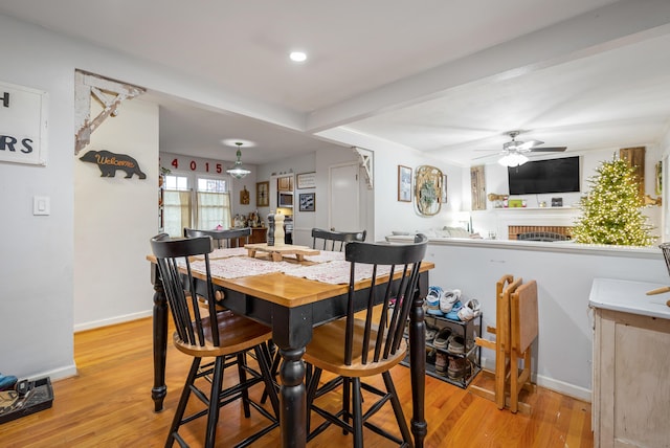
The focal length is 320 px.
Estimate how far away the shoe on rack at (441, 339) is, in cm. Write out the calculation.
Opposite edges: (445, 327), (439, 348)
Physical size ~ 16.1 cm
Size in pixels = sqrt((445 - 439)**2 + (348 - 327)**2) = 22 px
Depth = focal length * physical size / size in pixels = 320 * 16.1 / 22 = 234.2 cm
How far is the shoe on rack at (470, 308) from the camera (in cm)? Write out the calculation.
Opposite edges: (458, 317), (480, 303)
Physical size ~ 18.4 cm
Size in pixels = sqrt((480 - 458)**2 + (317 - 303)**2) = 26 px
Depth = focal length * physical size / size in pixels = 320 * 18.4 / 26 = 226.5 cm
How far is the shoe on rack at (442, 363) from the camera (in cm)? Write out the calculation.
Opposite edges: (442, 353), (440, 375)
Physical size ~ 16.1 cm
Size in pixels = sqrt((442 - 440)**2 + (375 - 353)**2) = 22 px
Depth = focal length * physical size / size in pixels = 320 * 16.1 / 22 = 234.2 cm
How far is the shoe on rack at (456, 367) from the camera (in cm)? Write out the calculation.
Opposite edges: (455, 357), (455, 379)
Physical size ~ 15.4 cm
Size in pixels = 379 - 357 = 22 px
Depth = focal length * physical size / size in pixels = 320 * 15.4 / 22 = 224.0 cm
